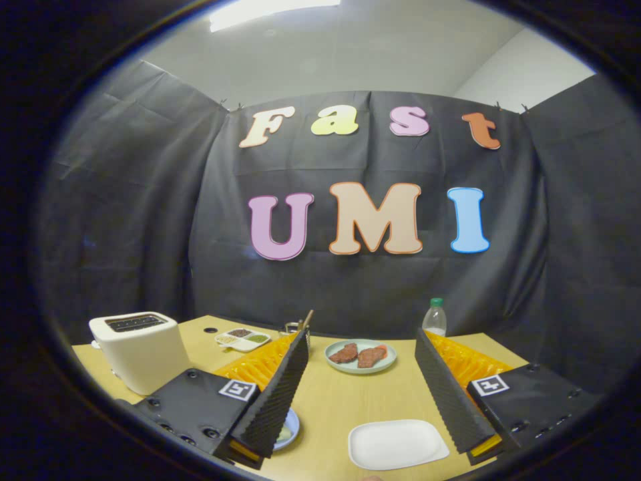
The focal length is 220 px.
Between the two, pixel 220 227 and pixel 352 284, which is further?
pixel 220 227

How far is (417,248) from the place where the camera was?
0.794m

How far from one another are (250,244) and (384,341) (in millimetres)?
720

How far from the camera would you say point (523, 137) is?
0.677 metres

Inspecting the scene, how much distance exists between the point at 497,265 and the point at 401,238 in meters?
0.429

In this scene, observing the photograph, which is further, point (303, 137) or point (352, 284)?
point (303, 137)

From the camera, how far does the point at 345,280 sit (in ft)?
2.784

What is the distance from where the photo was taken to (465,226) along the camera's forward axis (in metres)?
0.752

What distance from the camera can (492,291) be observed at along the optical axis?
0.648 metres

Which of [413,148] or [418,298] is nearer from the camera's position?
[418,298]

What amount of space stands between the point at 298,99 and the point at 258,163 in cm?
55.4

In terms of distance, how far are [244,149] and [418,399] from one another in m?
1.368

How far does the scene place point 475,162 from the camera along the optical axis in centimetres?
77.4

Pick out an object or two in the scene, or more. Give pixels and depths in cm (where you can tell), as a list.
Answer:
- green-capped bottle [435, 319]: 43.5 cm
- pale green plate [330, 351]: 56.5 cm
- cup [295, 328]
- white toaster [137, 351]
- small bluish plate [290, 427]
- wooden table [338, 401]: 32.4 cm

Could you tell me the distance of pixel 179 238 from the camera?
3.096 feet

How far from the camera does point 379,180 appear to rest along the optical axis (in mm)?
875

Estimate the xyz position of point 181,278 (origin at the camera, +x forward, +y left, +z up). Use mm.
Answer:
(939, 723, -202)

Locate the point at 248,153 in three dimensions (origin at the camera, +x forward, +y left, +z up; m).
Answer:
(1.065, 0.411, 0.535)
